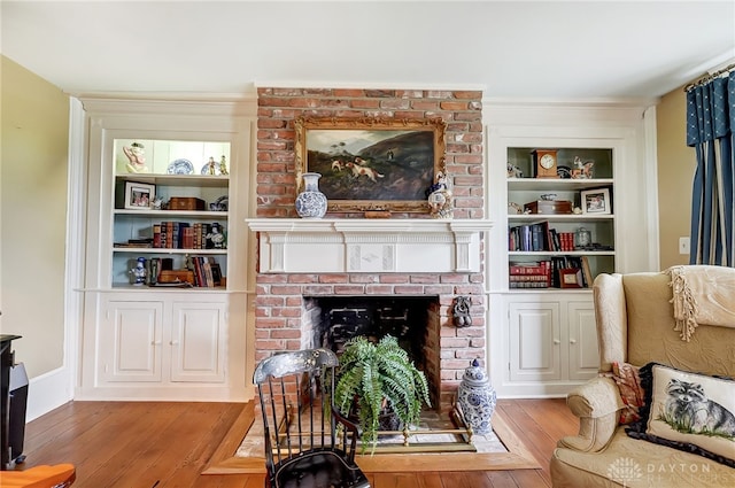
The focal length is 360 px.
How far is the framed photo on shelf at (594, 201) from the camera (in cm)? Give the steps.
Opposite edges: (580, 201), (611, 201)
Actual size ~ 26.3 cm
Apparent size = 611 - 580 = 31 px
Depth = focal length * actual size / apparent size = 360 * 26.3 / 31 = 305.4 cm
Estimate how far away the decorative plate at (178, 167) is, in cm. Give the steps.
Opposite edges: (167, 167), (194, 167)
Actual size ~ 22.4 cm
Apparent size = 194 - 167 = 27 px
Depth = focal length * actual size / apparent size = 360 * 22.4 / 27 = 298.7 cm
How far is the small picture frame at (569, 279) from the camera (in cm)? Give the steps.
Opposite edges: (559, 277), (581, 277)
Actual size ~ 18.7 cm
Apparent size = 581 - 559 = 22 px
Depth = focal length * actual size / apparent size = 360 * 18.7 / 22 = 306.0 cm
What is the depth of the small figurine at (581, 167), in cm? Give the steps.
Opposite edges: (578, 156), (578, 178)
Actual size ~ 19.2 cm
Apparent size = 178 - 156 = 22 px
Depth = focal length * actual size / apparent size = 360 * 19.2 / 22 = 314.2 cm
